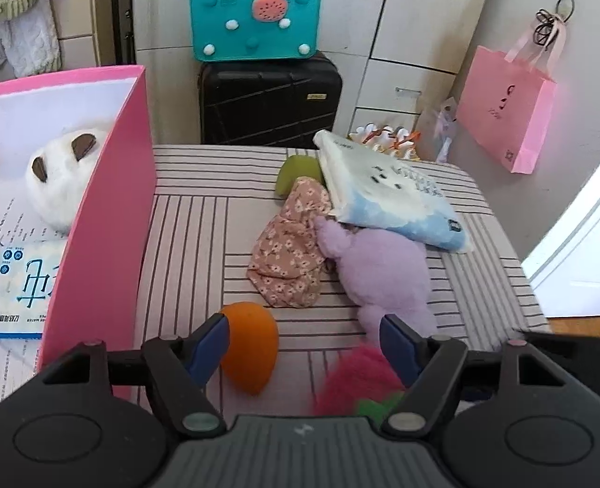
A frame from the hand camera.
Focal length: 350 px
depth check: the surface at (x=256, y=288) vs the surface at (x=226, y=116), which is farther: the surface at (x=226, y=116)
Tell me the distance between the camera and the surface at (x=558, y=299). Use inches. 37 inches
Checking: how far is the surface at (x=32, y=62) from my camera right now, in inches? 28 inches
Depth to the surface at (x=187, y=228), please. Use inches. 10 inches
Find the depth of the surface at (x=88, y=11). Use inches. 29 inches
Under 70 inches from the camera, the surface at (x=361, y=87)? yes
